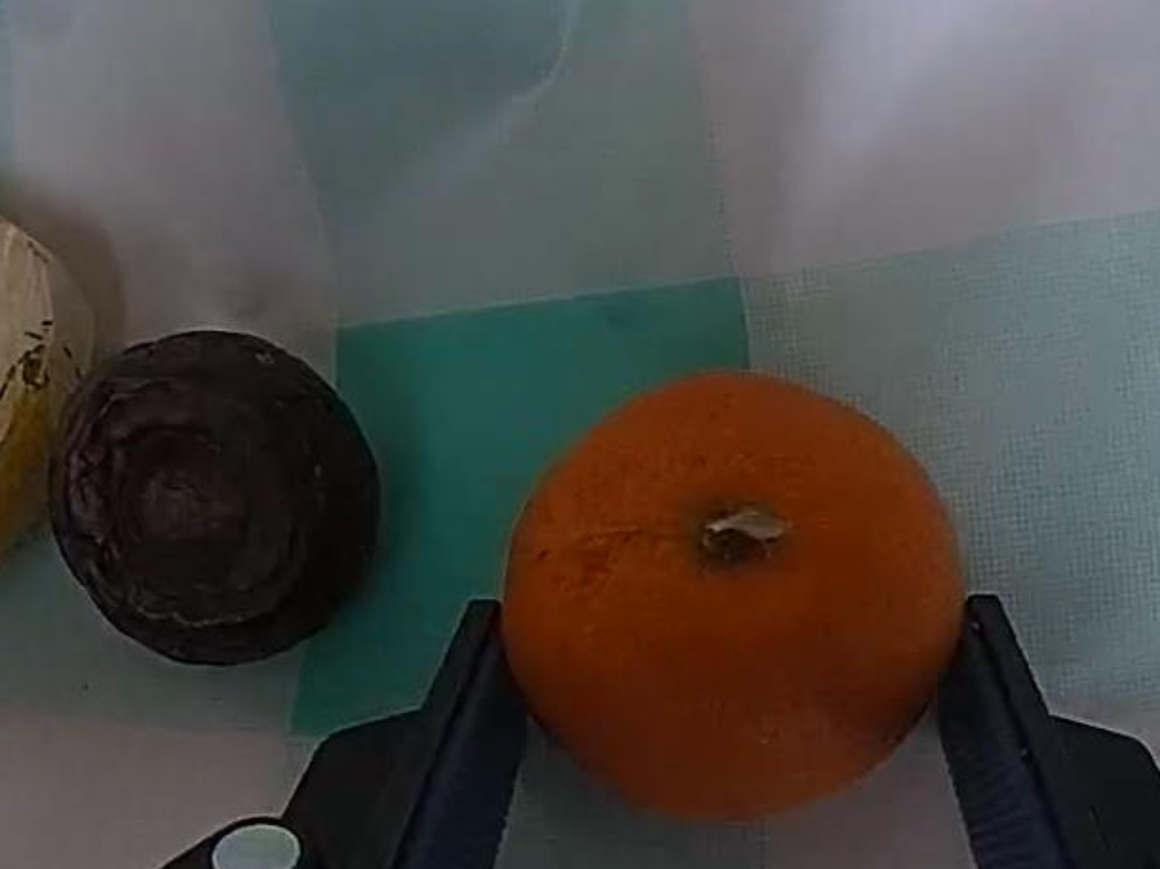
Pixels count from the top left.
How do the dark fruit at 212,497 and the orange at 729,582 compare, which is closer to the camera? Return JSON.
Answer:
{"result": "orange"}
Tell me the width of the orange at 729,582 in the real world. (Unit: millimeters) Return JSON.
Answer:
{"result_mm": 41}
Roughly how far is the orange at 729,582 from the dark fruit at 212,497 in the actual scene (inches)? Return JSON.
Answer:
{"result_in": 2.5}
